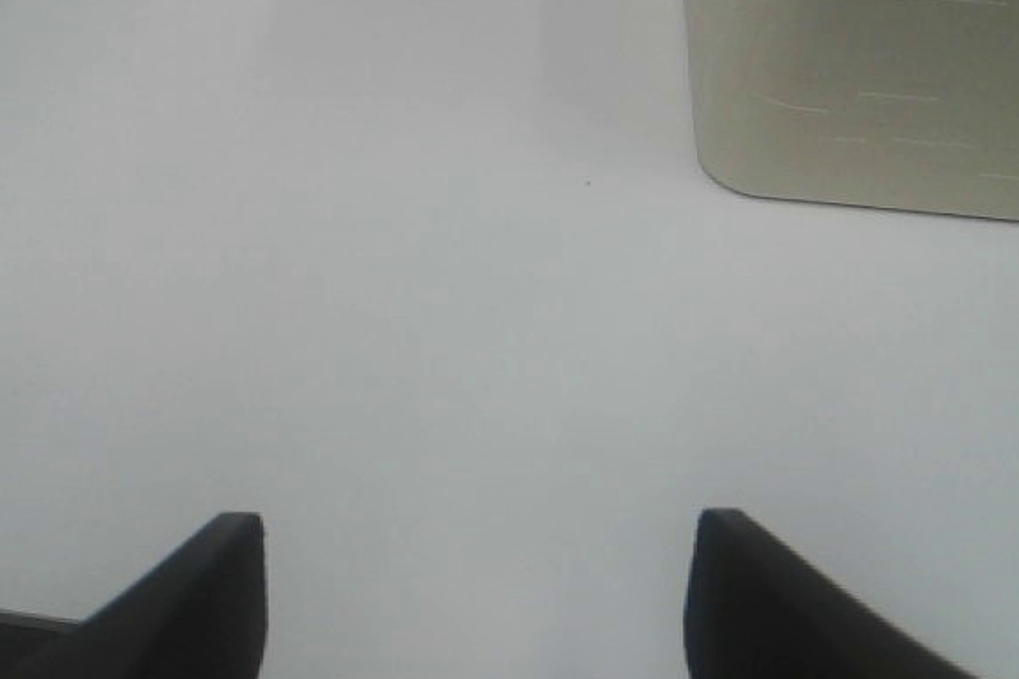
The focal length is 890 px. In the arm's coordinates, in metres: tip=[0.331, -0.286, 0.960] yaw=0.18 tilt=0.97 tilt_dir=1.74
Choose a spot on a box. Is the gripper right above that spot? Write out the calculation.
Box: at (868, 71)
Where the gripper would land: below the picture
Offset right in the picture ≈ 0.175 m
Offset up in the picture ≈ 0.268 m
Picture right, in the arm's axes = (cos(yaw), sin(yaw)) = (cos(0.18), sin(0.18)) = (0.984, 0.179)
Picture up, in the arm's axes = (-sin(yaw), cos(yaw)) = (-0.179, 0.984)
Move = offset right · picture right + offset up · picture up = 0.175 · (0.984, 0.179) + 0.268 · (-0.179, 0.984) = (0.124, 0.295) m
Target = tip + move = (0.331, -0.286) + (0.124, 0.295) = (0.455, 0.009) m
Distance to move = √(0.124² + 0.295²) = 0.320 m
Lined up (within 0.02 m)? 0.320 ≥ 0.02, so no
